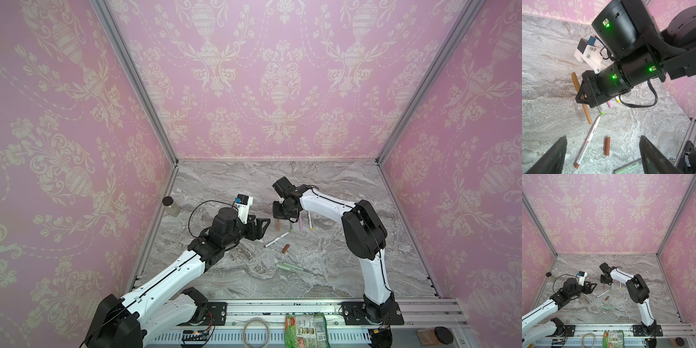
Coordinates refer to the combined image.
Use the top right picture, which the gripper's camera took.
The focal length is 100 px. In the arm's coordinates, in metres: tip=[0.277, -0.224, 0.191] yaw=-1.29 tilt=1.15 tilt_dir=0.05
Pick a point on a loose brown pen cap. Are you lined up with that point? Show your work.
Loose brown pen cap: pixel (607, 146)
Going straight down, the gripper lands at: (565, 153)
Gap right in the picture ≈ 0.104 m
Gap up in the picture ≈ 0.018 m
Picture right, in the arm's axes = (cos(yaw), sin(yaw)) = (cos(-1.29), sin(-1.29)) = (0.277, -0.961)
Picture up, in the arm's axes = (-sin(yaw), cos(yaw)) = (0.961, 0.277)
Move = gap right × picture right + gap up × picture up = 0.104 × (0.277, -0.961) + 0.018 × (0.961, 0.277) = (0.046, -0.095) m
New position = tip + move = (0.277, -0.224) + (0.046, -0.095) = (0.323, -0.319) m
Distance to move = √(0.046² + (-0.095)²) = 0.106 m
Lined up (within 0.02 m)? 0.106 ≥ 0.02, so no
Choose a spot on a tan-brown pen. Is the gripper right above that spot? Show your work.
Tan-brown pen: pixel (587, 114)
Going straight down, the gripper lands at: (565, 153)
Gap right in the picture ≈ 0.033 m
Gap up in the picture ≈ 0.081 m
Picture right, in the arm's axes = (cos(yaw), sin(yaw)) = (cos(-1.29), sin(-1.29)) = (0.277, -0.961)
Picture up, in the arm's axes = (-sin(yaw), cos(yaw)) = (0.961, 0.277)
Move = gap right × picture right + gap up × picture up = 0.033 × (0.277, -0.961) + 0.081 × (0.961, 0.277) = (0.087, -0.009) m
New position = tip + move = (0.277, -0.224) + (0.087, -0.009) = (0.364, -0.233) m
Distance to move = √(0.087² + (-0.009)²) = 0.087 m
Lined up (within 0.02 m)? 0.087 ≥ 0.02, so no
